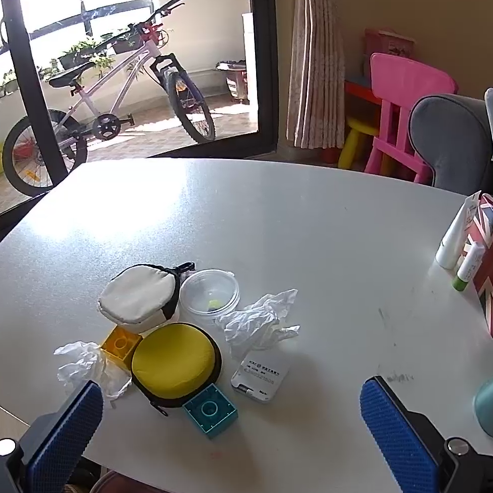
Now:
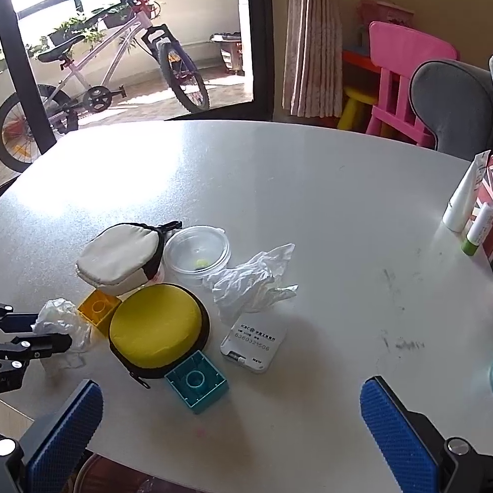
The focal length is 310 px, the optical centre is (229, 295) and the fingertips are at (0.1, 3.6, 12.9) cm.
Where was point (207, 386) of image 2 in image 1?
[220, 414]
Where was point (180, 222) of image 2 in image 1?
[193, 263]
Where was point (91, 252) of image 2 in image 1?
[113, 291]
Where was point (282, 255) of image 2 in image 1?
[286, 299]
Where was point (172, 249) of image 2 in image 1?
[187, 290]
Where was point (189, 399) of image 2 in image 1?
[204, 426]
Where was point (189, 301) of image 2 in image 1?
[204, 340]
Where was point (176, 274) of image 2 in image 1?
[191, 315]
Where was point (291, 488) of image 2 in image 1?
out of view
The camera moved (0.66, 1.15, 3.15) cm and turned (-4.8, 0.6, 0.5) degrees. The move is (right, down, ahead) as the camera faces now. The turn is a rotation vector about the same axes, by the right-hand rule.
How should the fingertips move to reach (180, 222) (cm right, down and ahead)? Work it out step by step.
In image 1: (193, 263)
Lens distortion: too large to triangulate
Depth by eye ≈ 32.1 cm
Right of the camera ≈ -5.2 cm
Down from the camera ≈ -7.8 cm
From the fingertips = (right, down, depth) − fingertips = (-5.2, -7.8, 32.1) − (0.1, 3.6, 12.9) = (-5.3, -11.4, 19.2) cm
Between the fingers? no
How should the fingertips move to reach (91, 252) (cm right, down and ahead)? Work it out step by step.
In image 1: (113, 291)
Lens distortion: too large to triangulate
Depth by eye ≈ 26.4 cm
Right of the camera ≈ -12.7 cm
Down from the camera ≈ -4.0 cm
From the fingertips = (right, down, depth) − fingertips = (-12.7, -4.0, 26.4) − (0.1, 3.6, 12.9) = (-12.8, -7.6, 13.5) cm
Between the fingers? no
